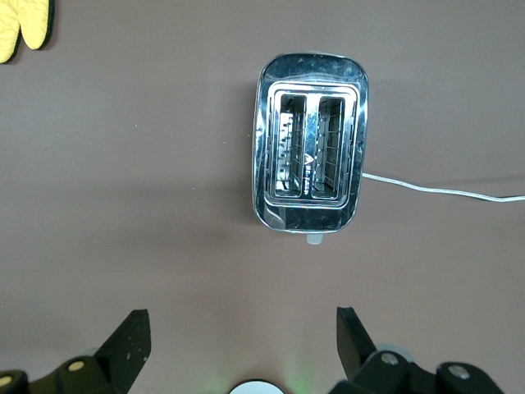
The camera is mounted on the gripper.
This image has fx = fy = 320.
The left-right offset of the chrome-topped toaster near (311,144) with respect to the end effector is 0.08 m right.
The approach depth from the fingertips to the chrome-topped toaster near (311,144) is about 0.29 m.
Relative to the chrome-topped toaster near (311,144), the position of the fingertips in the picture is lower.
